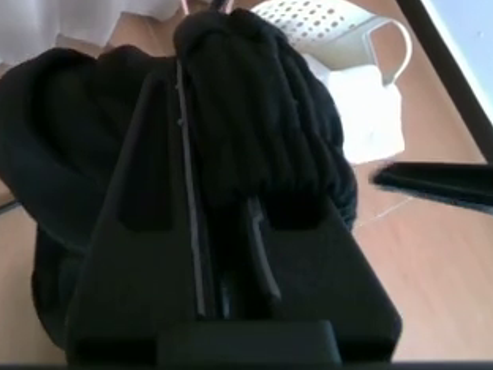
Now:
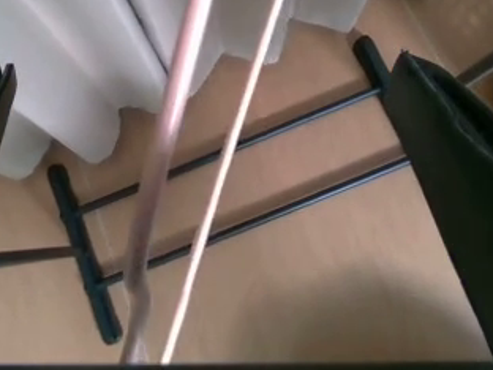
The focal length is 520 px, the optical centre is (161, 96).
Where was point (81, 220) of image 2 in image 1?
out of view
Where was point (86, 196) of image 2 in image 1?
out of view
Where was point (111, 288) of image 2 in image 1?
out of view
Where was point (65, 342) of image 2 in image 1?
out of view
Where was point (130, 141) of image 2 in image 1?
out of view
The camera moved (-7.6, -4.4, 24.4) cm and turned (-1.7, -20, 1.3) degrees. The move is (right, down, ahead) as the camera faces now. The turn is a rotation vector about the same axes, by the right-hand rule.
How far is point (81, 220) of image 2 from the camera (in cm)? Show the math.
Match in image 1: out of view, so can't triangulate
Depth by eye: about 115.3 cm
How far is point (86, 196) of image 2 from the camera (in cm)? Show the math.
Match in image 1: out of view, so can't triangulate
Depth by eye: about 118.2 cm
